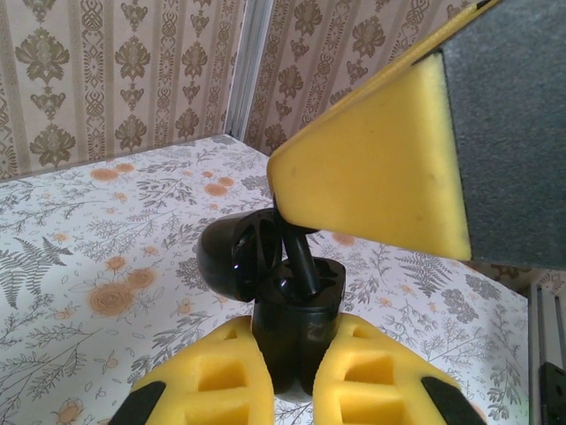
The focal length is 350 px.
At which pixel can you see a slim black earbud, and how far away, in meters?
(302, 258), 0.082 meters

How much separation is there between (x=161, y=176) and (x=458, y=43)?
0.603 metres

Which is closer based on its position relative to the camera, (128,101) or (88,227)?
(88,227)

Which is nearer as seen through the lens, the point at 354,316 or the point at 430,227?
the point at 430,227

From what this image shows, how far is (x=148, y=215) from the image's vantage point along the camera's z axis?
0.504m

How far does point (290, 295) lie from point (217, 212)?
0.491m

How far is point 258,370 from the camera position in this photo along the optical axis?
65 mm

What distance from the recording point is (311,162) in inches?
2.67

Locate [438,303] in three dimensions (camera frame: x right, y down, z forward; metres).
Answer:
(0.228, 0.135, 0.514)

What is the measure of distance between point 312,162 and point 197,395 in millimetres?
47

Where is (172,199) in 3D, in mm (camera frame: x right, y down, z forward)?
(-183, -21, 552)

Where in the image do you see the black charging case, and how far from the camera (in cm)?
[291, 305], 7.3 cm

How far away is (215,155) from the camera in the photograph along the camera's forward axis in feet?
2.380

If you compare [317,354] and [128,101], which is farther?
[128,101]

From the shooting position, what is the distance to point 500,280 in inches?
25.96

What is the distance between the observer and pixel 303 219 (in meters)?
0.073

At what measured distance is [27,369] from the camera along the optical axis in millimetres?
291

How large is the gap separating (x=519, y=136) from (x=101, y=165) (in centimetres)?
63.6

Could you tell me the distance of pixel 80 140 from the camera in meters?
0.583
